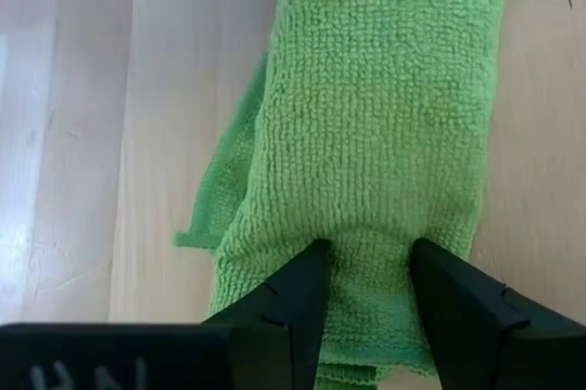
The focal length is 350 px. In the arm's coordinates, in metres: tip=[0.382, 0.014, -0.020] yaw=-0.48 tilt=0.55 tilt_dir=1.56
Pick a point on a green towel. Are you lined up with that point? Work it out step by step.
Green towel: pixel (347, 164)
Spot straight below the gripper: (375, 259)
Error right in the image ≈ -0.004 m
Error up in the image ≈ 0.026 m
Image right, in the arm's axes = (cos(yaw), sin(yaw)) = (cos(-0.48), sin(-0.48)) = (0.887, -0.462)
Image up, in the arm's axes = (-sin(yaw), cos(yaw)) = (0.462, 0.887)
Move = error right × image right + error up × image up = -0.004 × (0.887, -0.462) + 0.026 × (0.462, 0.887) = (0.008, 0.025) m
Target = tip + move = (0.382, 0.014) + (0.008, 0.025) = (0.390, 0.039) m
Distance to move = √(0.008² + 0.025²) = 0.026 m
Lined up (within 0.02 m)? 0.026 ≥ 0.02, so no
